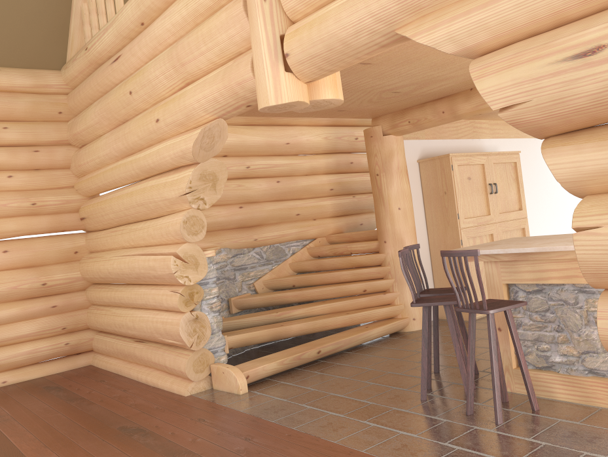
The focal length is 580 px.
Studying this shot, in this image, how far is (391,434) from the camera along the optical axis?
14.5 feet

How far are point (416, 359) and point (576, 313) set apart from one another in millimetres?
2292

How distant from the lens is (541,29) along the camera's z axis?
2.93m

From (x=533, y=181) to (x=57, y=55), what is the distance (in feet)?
27.4

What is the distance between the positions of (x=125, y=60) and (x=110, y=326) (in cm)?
352

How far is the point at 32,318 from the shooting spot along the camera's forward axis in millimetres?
8173

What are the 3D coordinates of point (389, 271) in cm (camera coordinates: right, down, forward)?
(120, 61, 823)

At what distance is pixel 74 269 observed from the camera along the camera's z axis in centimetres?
849

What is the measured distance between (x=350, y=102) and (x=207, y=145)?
2.08m

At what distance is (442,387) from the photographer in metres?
5.42

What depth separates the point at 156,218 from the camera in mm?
6881

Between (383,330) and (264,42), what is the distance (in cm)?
453

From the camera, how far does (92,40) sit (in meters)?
7.45

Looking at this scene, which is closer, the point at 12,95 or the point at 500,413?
the point at 500,413

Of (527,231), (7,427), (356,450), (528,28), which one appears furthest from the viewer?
(527,231)

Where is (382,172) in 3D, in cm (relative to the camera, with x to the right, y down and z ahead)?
(111, -79, 820)

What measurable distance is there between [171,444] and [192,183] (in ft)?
8.33

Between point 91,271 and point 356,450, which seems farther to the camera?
point 91,271

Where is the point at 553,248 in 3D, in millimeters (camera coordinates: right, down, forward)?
(1910, 155, 4478)

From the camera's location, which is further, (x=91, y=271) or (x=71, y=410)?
(x=91, y=271)

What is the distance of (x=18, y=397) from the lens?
7106 millimetres

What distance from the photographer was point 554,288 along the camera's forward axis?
15.5 ft

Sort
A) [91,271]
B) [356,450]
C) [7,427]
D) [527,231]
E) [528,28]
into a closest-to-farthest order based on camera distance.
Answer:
[528,28] < [356,450] < [7,427] < [91,271] < [527,231]
